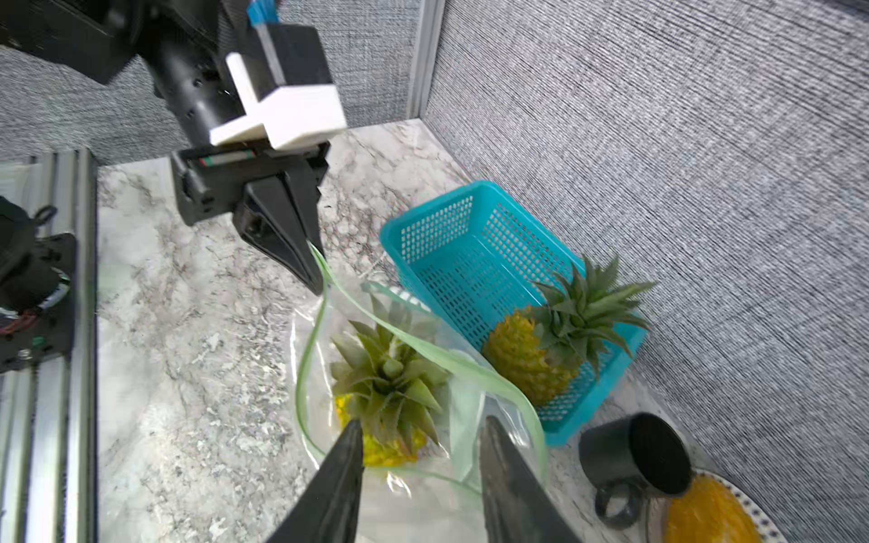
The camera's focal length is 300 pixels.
[request] pos of the pineapple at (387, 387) relative to cam, x right, y down, z forward, in centimeters
[reply] (-2.7, 8.8, 23.1)
[request] In centimeters, how far is the black mug from the fingertips along x, y and z, given camera axes x right, y down, z forward? Positive values mean it lies in that axis's positive direction from the fingertips.
[reply] (23.5, 16.9, 27.4)
